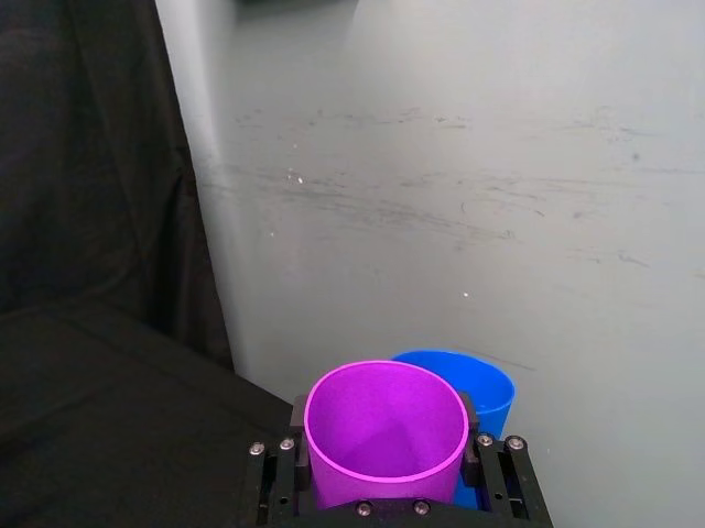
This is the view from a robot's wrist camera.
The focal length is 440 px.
Distance from camera: which is greater, the surface at (199, 284) or the surface at (561, 355)?
Answer:
surface at (199, 284)
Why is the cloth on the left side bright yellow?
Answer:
The cloth on the left isn't yellow; it's black.
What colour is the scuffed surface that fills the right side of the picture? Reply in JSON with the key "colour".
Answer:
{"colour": "grey"}
How far off is the purple cup at (386, 435) from whoever took this picture, in centimeters? Number only.
Answer:
16.9
I'd like to know the distance between the surface at (517, 385) and the purple cup at (386, 435). Answer in centimeters. Number only.
Answer:
53.0
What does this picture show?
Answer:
A black gripper is around a purple cup, with a blue cup just behind it, over a scuffed grey surface with dark cloth to the left.
Which is closer to the camera if you compare the surface at (674, 424) and the surface at (517, 385)?
Answer:
surface at (674, 424)
